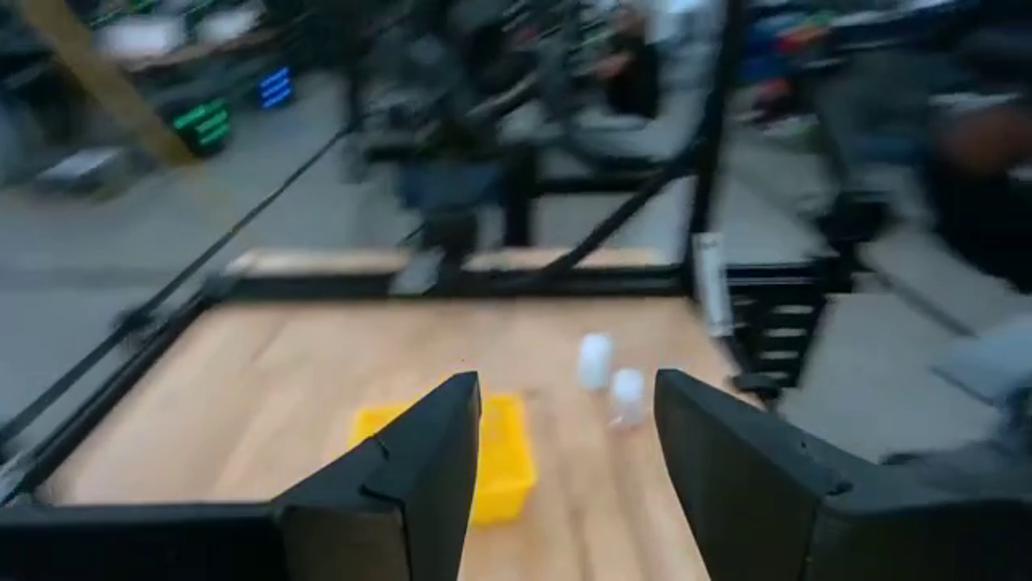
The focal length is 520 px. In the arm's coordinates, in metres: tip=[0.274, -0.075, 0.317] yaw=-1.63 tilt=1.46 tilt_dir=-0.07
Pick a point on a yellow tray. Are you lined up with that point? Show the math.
Yellow tray: at (507, 486)
Spot straight below the gripper: below the picture
Error right in the picture ≈ -0.010 m
Error up in the picture ≈ 0.222 m
Picture right, in the arm's axes = (cos(yaw), sin(yaw)) = (cos(-1.63), sin(-1.63)) = (-0.059, -0.998)
Picture up, in the arm's axes = (-sin(yaw), cos(yaw)) = (0.998, -0.059)
Move = error right × picture right + error up × picture up = -0.010 × (-0.059, -0.998) + 0.222 × (0.998, -0.059) = (0.222, -0.003) m
New position = tip + move = (0.274, -0.075) + (0.222, -0.003) = (0.496, -0.078) m
Length of the move = √(0.222² + (-0.003)²) = 0.222 m
Lined up (within 0.02 m)? 0.222 ≥ 0.02, so no
